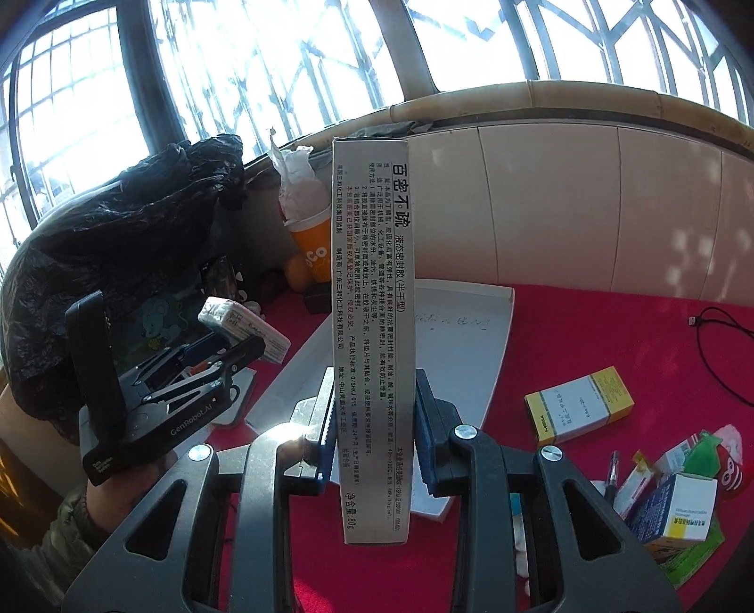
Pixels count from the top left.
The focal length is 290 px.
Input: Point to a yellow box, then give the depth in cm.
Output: [577, 406], 22 cm
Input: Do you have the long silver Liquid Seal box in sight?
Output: yes
